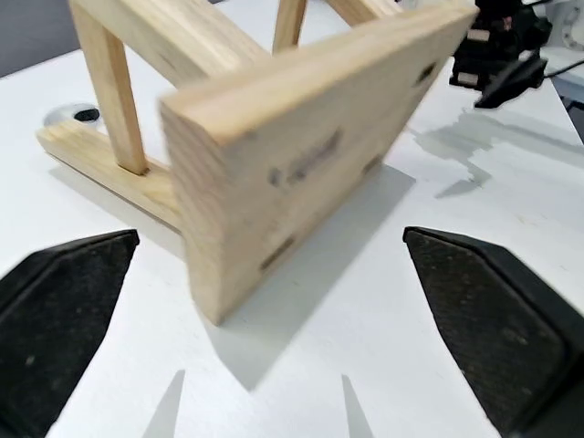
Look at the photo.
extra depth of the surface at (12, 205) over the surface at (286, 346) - 4.8 cm
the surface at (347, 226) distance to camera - 24.3 cm
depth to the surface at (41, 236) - 20.3 cm
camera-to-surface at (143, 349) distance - 16.1 cm
